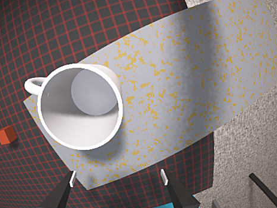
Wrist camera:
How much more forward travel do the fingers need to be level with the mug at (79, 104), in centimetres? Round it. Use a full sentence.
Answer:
Along the tool axis, the mug at (79, 104) sits beyond the tool tip by 7 cm.
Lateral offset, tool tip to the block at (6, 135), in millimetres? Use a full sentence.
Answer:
Lining my fingers up with the block at (6, 135) takes a sideways move of 191 mm left.
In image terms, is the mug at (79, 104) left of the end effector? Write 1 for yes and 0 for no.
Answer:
1
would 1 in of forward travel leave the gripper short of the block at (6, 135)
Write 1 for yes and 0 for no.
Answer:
1
